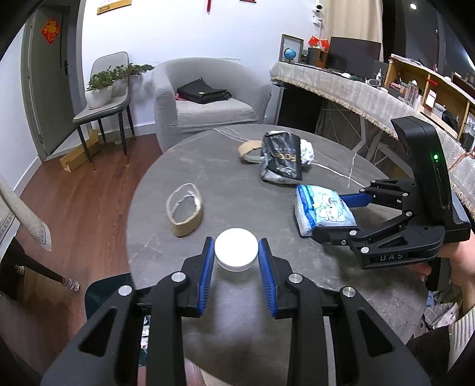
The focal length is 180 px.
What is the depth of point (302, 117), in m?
1.503
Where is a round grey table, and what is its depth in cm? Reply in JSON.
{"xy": [232, 184], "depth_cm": 23.7}
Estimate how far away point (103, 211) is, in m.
0.804
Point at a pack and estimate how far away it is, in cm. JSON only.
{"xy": [321, 207], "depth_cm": 18.2}
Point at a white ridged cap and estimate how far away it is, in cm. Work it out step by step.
Pixel: (235, 251)
Endpoints: (236, 227), (236, 272)
Span in the image = 272 − 227 = 45 px
True span ≈ 3.2 cm
Distance = focal length × true span / span in the image = 180 × 3.2 / 45 = 12.8 cm
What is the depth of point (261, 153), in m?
0.247
